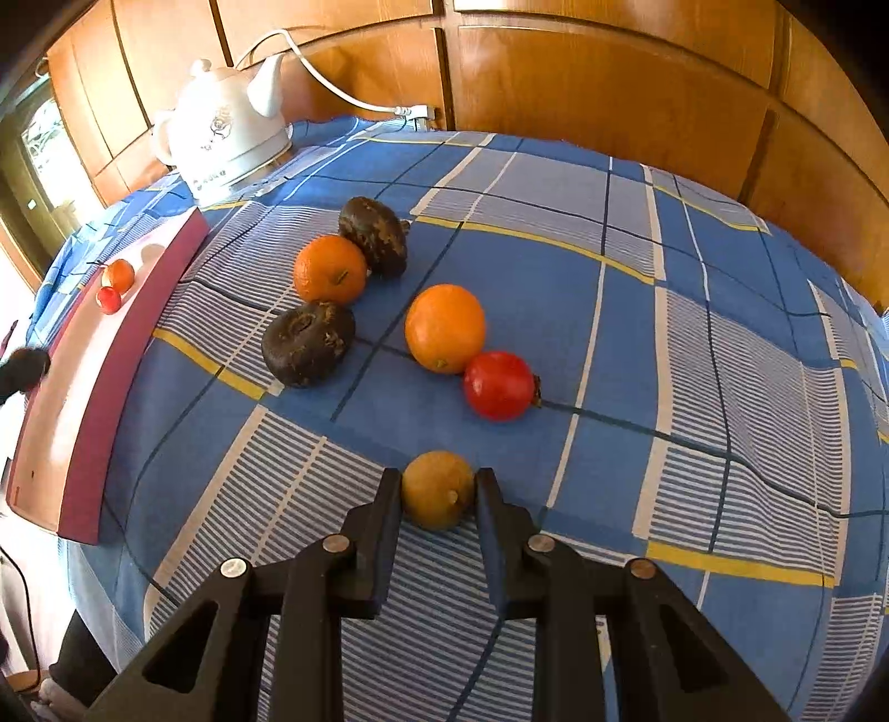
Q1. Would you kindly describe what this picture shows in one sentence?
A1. A black two-jaw gripper holds a round yellow-brown item above a table with a blue checked cloth, where several round orange, red and dark brown items, a shallow pink-edged box and a white kettle can also be seen.

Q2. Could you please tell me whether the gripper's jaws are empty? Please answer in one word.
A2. No

Q3. How far back from the lens is the object seen at (x=499, y=386)? Measure in inches. Return JSON.
A3. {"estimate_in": 4.9}

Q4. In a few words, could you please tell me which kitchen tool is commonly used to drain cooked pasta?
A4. A colander

Q5. How broad is the object seen at (x=499, y=386)? Measure in inches. Return JSON.
A5. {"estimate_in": 1.1}

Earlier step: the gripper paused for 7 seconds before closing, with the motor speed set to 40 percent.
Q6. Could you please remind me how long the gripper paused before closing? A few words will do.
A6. 7 seconds

